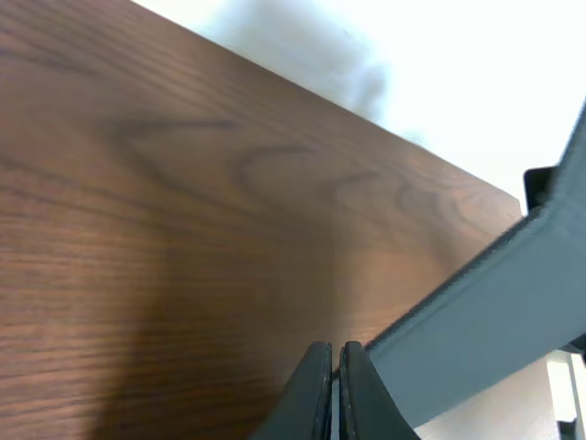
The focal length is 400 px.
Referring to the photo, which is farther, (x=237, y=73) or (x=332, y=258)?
(x=332, y=258)

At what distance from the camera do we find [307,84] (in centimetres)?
41.4

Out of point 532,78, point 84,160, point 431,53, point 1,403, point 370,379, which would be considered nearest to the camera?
point 370,379

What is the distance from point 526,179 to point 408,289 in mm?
228

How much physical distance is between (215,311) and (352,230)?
181mm

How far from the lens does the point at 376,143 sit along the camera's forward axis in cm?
48.5

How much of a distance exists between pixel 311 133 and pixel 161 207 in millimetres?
182

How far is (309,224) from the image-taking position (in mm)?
372

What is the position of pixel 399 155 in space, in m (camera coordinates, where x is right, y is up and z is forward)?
(0.143, 0.086, 0.519)

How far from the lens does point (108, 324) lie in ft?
0.785

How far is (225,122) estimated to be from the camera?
327 millimetres

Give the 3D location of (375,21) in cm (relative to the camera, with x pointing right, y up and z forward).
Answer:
(7.1, 17.0, 33.4)

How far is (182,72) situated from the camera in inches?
12.13

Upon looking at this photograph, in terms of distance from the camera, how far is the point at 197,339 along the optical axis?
275 mm

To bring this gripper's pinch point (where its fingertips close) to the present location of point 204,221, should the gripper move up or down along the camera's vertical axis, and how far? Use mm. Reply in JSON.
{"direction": "up", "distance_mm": 33}

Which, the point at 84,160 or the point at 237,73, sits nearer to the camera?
the point at 84,160

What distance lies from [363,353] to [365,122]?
427 mm

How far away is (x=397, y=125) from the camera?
507mm

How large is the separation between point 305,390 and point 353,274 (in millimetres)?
341

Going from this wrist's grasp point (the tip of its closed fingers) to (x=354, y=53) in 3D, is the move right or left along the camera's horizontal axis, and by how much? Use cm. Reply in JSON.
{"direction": "right", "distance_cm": 5.0}

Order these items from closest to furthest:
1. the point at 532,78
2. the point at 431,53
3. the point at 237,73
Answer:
the point at 237,73 → the point at 431,53 → the point at 532,78

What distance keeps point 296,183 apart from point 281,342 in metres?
0.141

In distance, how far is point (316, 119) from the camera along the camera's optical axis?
412 mm

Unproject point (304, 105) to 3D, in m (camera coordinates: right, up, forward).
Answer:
(0.013, 0.115, 0.401)

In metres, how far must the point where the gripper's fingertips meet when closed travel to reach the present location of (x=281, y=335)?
0.238

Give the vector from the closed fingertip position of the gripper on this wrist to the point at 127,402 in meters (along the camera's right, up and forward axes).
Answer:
(-0.104, -0.072, 0.143)

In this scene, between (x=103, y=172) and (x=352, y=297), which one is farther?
(x=352, y=297)
